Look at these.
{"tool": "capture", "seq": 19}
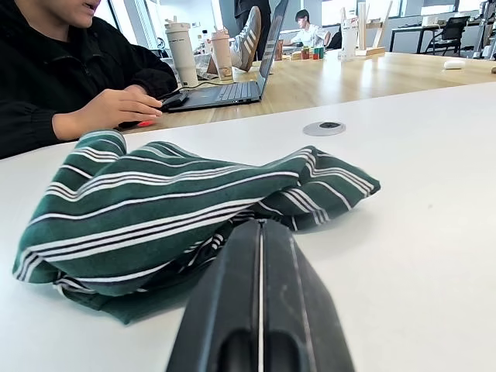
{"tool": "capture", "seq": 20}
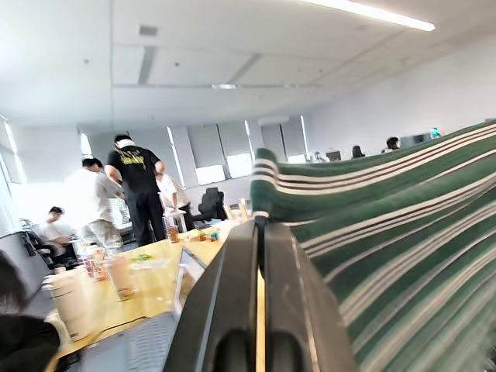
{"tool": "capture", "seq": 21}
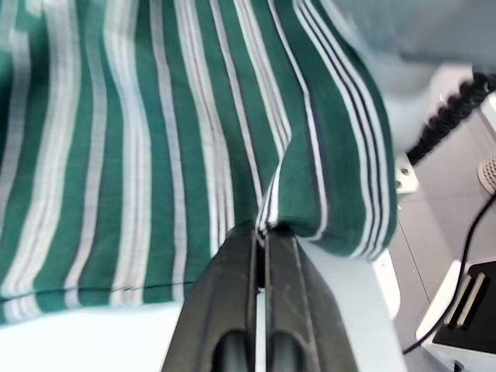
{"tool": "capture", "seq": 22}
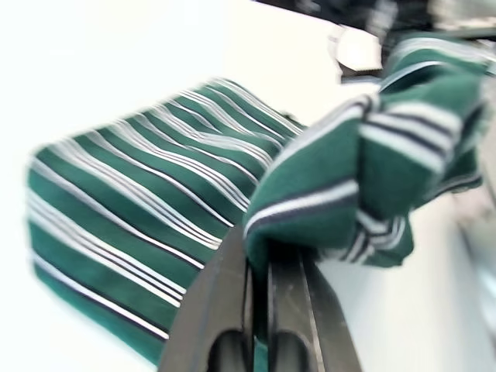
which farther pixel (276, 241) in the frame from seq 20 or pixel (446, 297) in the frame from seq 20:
pixel (446, 297) in the frame from seq 20
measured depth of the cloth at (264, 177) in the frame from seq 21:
10.4 cm
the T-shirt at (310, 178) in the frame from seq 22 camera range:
6.3 cm
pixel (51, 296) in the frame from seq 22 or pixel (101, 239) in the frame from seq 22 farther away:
pixel (101, 239) in the frame from seq 22
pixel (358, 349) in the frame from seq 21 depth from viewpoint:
9.4 cm
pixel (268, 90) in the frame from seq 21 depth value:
12.0 cm
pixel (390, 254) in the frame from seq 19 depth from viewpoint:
15.1 cm
